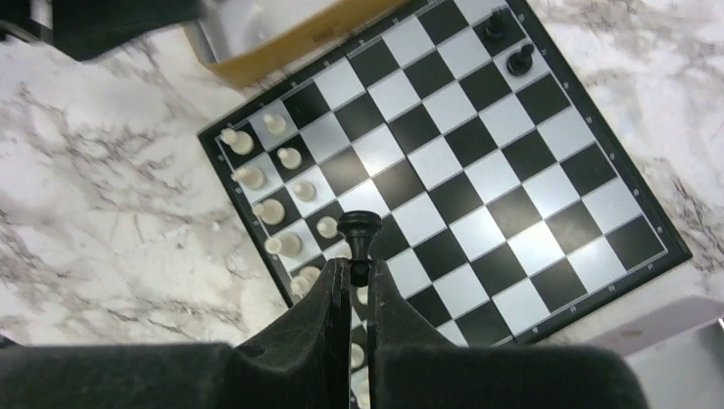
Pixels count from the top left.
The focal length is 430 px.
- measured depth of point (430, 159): 0.330 m
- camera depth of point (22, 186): 0.405 m
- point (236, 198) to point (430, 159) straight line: 0.161 m
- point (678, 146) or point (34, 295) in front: point (678, 146)
